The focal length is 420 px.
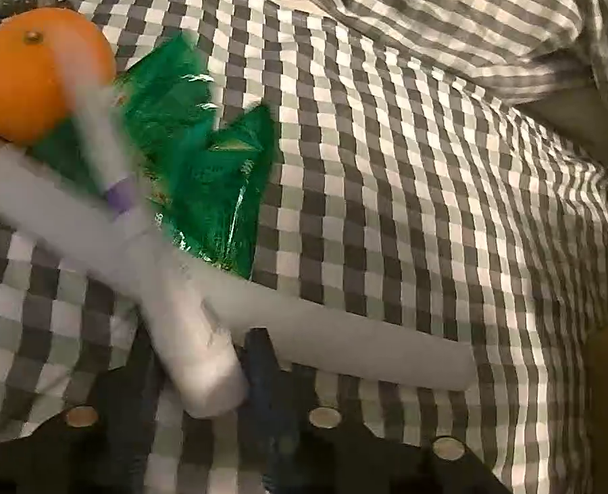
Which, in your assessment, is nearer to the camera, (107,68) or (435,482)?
(435,482)

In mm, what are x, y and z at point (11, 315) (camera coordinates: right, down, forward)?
(-85, 22, 100)

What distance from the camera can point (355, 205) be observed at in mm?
182

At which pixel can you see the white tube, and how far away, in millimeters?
(196,347), 101 millimeters

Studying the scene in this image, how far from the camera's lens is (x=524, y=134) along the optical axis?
29.4 cm

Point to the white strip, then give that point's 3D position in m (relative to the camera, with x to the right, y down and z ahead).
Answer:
(352, 333), at (0.017, 0.029, 0.140)

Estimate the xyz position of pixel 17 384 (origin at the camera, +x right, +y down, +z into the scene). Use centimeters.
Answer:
(-7.8, 4.1, 9.3)

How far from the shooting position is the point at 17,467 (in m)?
0.06

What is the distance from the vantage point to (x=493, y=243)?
220 mm

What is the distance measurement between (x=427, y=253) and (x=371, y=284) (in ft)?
0.13

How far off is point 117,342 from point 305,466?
7.1cm

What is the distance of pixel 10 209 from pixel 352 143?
0.15 meters

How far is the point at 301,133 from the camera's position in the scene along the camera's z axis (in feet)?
0.62

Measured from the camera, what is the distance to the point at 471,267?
0.20m

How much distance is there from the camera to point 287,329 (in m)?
0.13

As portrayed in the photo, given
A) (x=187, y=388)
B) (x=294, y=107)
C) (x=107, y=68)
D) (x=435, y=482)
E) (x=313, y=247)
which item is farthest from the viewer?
(x=294, y=107)

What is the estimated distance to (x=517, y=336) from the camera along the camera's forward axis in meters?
0.20

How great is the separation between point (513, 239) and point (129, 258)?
216 millimetres

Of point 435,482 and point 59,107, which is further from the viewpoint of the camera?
point 59,107
